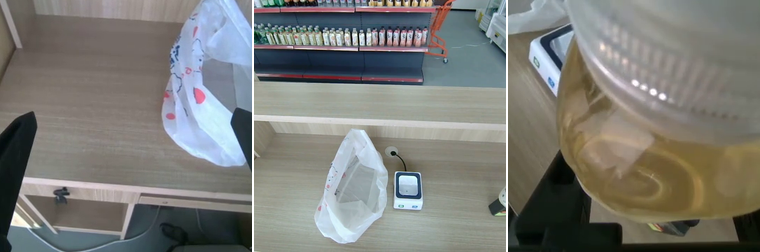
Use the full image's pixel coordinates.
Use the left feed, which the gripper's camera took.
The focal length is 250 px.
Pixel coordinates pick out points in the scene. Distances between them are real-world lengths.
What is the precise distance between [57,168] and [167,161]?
191 millimetres

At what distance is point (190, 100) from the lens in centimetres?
44.0

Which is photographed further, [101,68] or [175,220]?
[175,220]

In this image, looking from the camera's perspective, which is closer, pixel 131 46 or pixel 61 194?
pixel 61 194

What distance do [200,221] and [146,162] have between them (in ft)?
2.54

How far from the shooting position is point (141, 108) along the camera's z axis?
518mm

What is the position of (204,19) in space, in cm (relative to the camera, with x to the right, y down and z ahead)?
(14.4, -19.5, 48.1)

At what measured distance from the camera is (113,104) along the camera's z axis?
0.52 metres

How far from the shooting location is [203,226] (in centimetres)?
107.7

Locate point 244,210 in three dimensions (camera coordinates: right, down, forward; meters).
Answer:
(0.250, 0.179, 0.555)

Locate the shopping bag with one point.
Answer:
(208, 86)

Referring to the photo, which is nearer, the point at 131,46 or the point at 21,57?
the point at 21,57

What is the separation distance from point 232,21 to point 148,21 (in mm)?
217

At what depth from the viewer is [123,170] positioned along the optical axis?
1.430 ft

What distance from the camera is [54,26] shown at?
0.65 m

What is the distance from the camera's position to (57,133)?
0.47m

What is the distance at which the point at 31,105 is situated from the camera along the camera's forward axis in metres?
0.50

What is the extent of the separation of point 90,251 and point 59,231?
0.15 metres
